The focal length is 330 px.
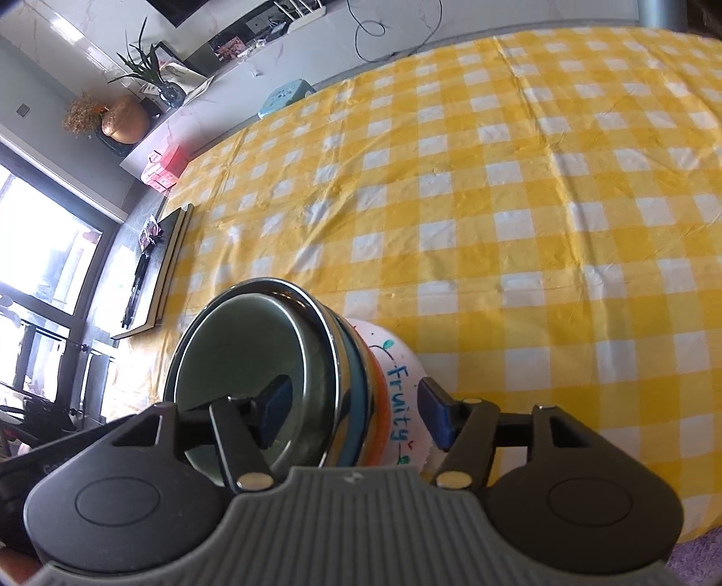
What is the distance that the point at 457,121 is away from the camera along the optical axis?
0.305 metres

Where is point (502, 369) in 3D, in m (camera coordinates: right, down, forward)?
(0.096, 0.043, 0.203)

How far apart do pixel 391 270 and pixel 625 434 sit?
215 mm

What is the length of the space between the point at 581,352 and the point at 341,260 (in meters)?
0.212

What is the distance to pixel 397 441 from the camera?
0.199 metres

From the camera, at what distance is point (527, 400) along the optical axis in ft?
0.614

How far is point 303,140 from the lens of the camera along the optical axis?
1.391 feet

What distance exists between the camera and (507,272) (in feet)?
0.742

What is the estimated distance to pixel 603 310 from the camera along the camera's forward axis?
0.181 m

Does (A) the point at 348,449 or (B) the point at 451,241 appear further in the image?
(B) the point at 451,241

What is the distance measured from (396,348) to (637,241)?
19.9cm

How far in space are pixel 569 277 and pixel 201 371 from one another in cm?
23.9

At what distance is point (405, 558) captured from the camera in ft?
0.124

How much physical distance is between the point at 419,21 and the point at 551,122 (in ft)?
4.158

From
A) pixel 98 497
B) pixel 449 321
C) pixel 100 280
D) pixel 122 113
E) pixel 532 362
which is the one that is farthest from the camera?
pixel 100 280

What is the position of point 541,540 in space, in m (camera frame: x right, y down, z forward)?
(0.030, 0.038, 0.038)

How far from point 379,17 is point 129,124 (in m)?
1.653

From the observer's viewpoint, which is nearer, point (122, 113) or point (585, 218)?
point (585, 218)

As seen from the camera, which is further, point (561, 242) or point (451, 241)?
point (451, 241)

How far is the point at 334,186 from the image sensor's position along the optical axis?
348 millimetres

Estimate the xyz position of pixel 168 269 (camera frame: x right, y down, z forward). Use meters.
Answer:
(-0.277, -0.051, 0.446)

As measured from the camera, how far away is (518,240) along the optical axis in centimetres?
23.1

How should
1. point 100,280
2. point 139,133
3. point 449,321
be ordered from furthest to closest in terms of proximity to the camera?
point 100,280, point 139,133, point 449,321
